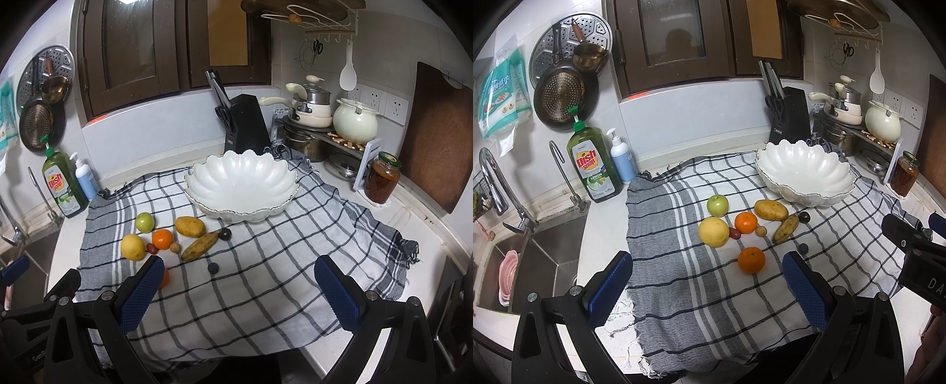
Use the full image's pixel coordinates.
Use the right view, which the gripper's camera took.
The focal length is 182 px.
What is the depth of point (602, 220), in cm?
44.2
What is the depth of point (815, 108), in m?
0.588
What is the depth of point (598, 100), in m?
0.412
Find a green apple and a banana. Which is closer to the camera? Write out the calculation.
Green apple: at (716, 205), depth: about 38.4 cm
Banana: at (786, 228), depth: about 33.0 cm
Comparison: 33.0 < 38.4
Closer to the camera: banana
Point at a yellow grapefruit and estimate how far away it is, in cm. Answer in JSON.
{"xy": [714, 232], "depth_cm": 31.9}
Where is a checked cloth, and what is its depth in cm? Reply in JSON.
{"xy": [709, 289], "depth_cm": 28.2}
